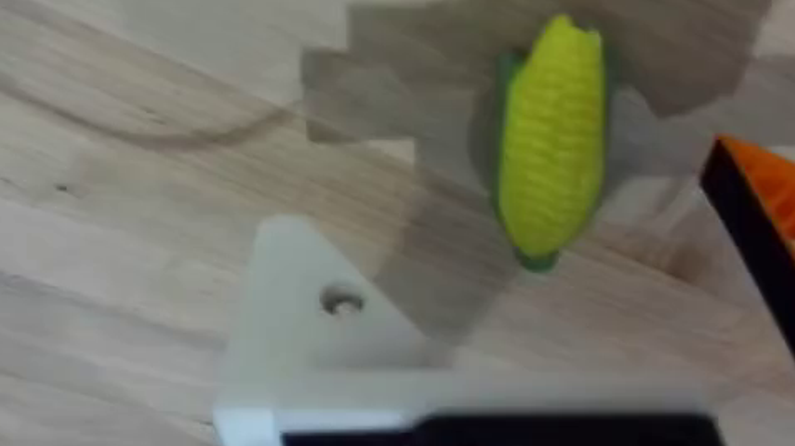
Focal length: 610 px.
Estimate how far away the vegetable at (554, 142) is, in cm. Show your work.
Physical size ≈ 3.0 cm
Opposite edges: (501, 140), (604, 145)
Size in pixels = sqrt((604 - 501)^2 + (145 - 140)^2) = 103 px
Distance = focal length * physical size / size in pixels = 610 * 3.0 / 103 = 17.8 cm
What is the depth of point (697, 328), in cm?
26.5
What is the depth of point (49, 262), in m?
0.24
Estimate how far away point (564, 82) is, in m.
0.17
